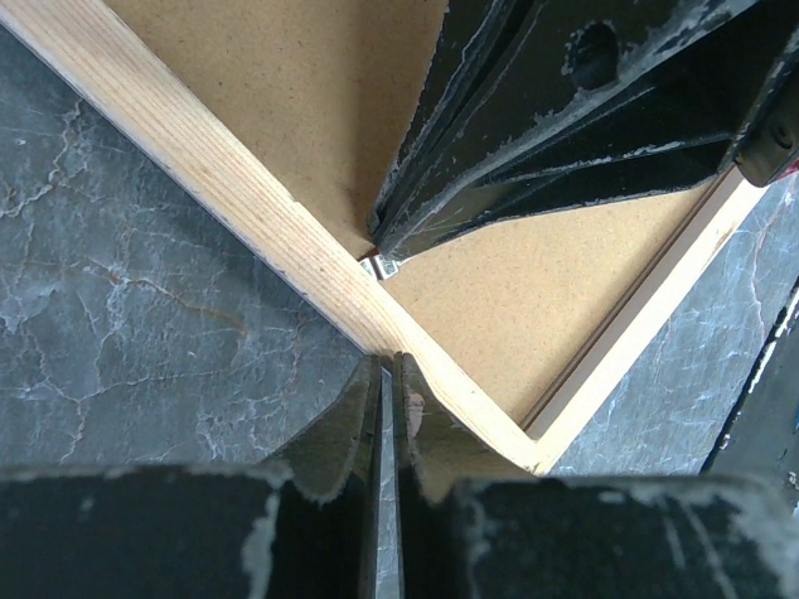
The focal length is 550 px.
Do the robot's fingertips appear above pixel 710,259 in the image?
No.
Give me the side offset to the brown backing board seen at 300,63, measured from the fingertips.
1.9 cm left.
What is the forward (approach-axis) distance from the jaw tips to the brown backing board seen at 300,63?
4.2 cm.
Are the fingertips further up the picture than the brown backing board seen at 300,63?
No.
